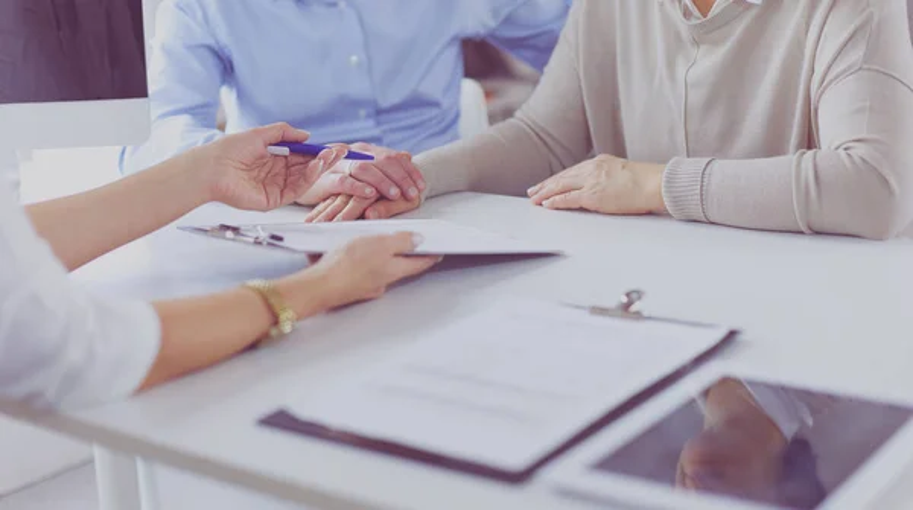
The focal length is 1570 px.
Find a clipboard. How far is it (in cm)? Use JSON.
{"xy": [542, 460], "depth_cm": 106.9}
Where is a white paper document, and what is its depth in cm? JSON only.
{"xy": [505, 381], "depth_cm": 118.5}
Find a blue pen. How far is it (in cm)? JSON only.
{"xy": [312, 151], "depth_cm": 179.1}
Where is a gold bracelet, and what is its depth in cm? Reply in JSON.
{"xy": [276, 308], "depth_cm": 132.9}
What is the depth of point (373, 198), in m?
1.890
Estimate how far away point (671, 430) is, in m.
1.110
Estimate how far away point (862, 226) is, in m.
1.688
